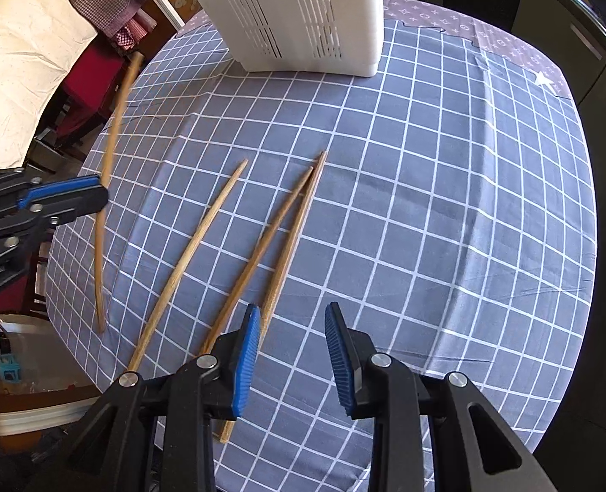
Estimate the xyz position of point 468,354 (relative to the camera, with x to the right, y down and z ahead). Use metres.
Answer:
(0.106, 0.068, 0.131)

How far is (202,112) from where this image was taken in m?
0.213

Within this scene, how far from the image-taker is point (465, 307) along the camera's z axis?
0.451 ft

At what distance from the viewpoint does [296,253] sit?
16.7cm

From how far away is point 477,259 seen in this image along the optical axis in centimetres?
14.1

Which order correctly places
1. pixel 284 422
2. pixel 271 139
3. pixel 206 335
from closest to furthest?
pixel 284 422
pixel 206 335
pixel 271 139

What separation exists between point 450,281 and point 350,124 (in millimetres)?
131

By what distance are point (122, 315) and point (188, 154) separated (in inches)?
6.17

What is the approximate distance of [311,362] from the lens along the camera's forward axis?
15.0cm

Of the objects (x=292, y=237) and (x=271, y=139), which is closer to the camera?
(x=292, y=237)

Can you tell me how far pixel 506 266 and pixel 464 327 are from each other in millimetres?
51

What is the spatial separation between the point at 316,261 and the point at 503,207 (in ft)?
0.463

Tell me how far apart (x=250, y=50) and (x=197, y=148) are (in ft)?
0.340

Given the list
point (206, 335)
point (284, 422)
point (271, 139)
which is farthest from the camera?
point (271, 139)

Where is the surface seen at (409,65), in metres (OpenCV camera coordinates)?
(0.100, -0.164, 0.180)

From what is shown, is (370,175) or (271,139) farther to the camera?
(271,139)

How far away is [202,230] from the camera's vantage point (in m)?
0.180

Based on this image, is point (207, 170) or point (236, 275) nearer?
point (236, 275)

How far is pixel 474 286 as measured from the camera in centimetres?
13.9

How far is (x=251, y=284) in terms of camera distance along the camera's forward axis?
0.168 m

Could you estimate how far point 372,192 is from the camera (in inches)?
6.48

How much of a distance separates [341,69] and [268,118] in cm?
7.8

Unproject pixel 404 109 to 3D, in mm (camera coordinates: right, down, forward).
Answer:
(80, -107, 173)
